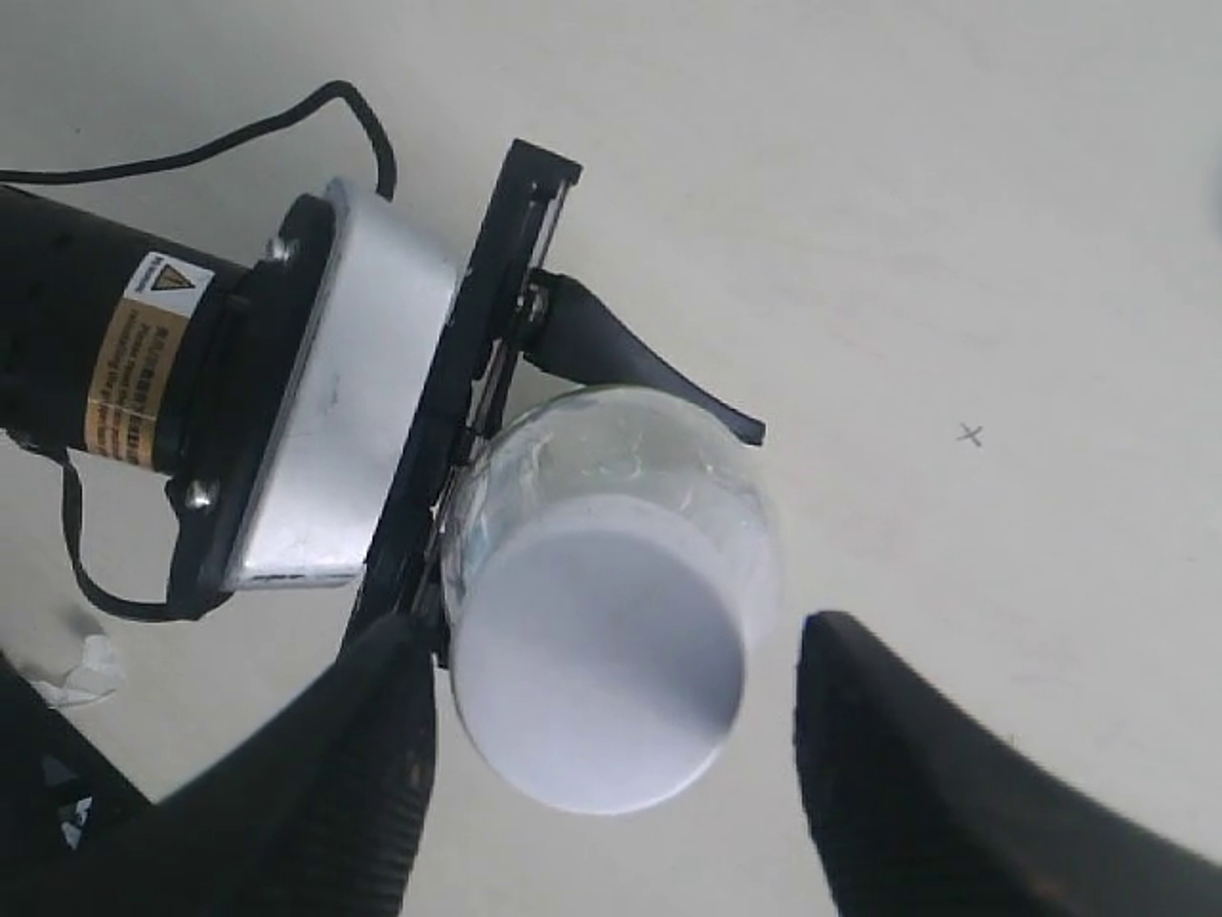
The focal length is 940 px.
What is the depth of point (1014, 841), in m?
0.070
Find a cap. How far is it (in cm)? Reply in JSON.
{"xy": [602, 660], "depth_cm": 12.3}
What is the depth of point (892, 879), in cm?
8.7
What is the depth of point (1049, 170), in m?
0.331
